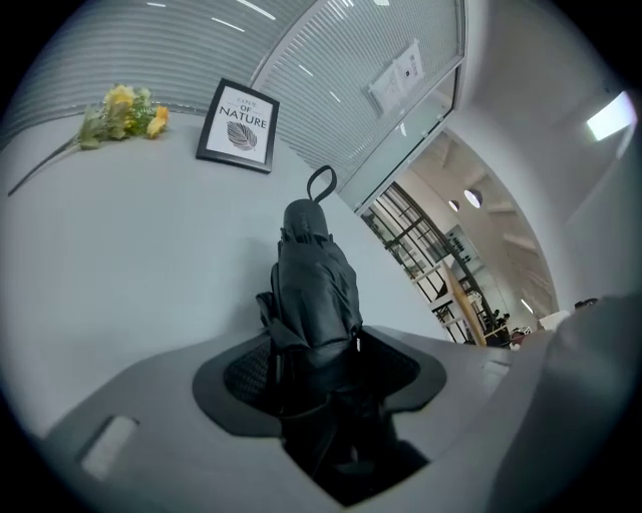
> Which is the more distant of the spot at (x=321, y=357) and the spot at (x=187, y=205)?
spot at (x=187, y=205)
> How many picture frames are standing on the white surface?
Just one
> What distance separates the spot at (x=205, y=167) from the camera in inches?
8.4
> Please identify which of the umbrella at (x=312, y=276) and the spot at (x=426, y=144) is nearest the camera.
umbrella at (x=312, y=276)
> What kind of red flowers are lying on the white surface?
The flowers are yellow, not red.
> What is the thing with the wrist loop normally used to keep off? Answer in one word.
Rain
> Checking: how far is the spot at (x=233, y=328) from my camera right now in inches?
4.7
